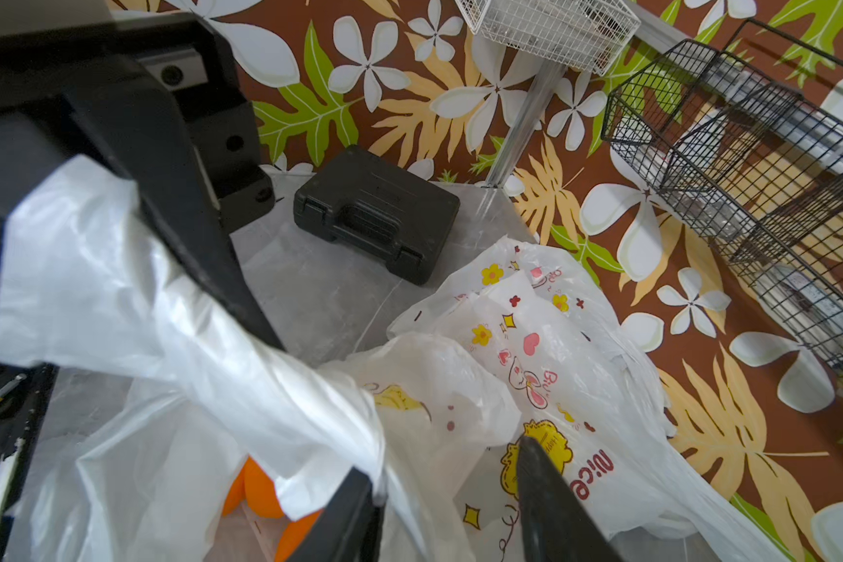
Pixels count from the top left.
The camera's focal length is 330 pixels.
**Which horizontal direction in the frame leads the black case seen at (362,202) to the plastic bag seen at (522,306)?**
right

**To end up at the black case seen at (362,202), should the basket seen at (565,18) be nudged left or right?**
left

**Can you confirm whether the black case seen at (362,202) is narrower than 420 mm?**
yes

